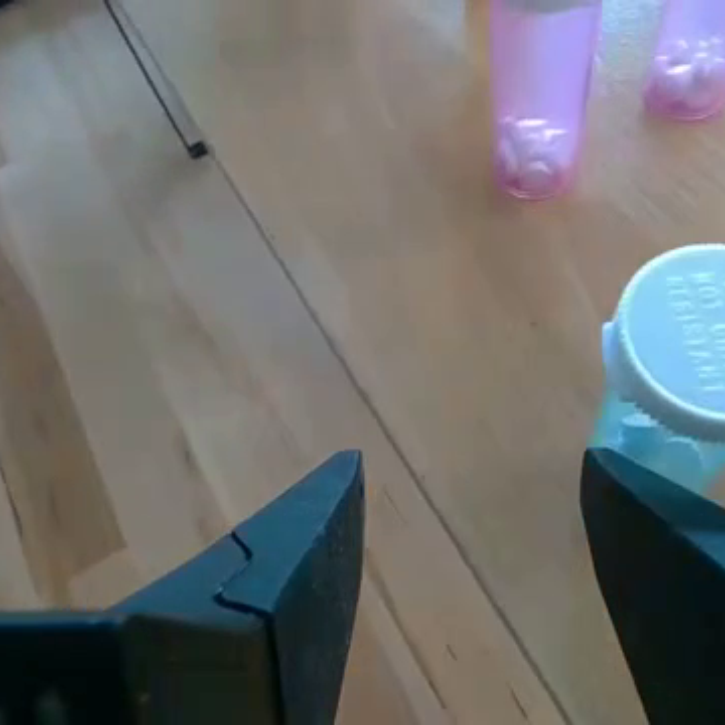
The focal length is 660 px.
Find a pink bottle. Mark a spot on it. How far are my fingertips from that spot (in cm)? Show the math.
Where the fingertips would meet: pixel (485, 474), depth ≈ 10.9 cm
Pink bottle: pixel (540, 29), depth ≈ 12.7 cm
Forward = object depth - fingertip depth = 12.7 - 10.9 = 1.8 cm
Right of the fingertips ≈ 1.3 cm
Down from the fingertips ≈ -8.4 cm
Distance = √(forward² + right² + down²) = √(1.8² + 1.3² + (-8.4)²) = 8.7 cm
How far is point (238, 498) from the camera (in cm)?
29.7
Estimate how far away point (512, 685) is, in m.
0.254
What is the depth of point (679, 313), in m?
0.083
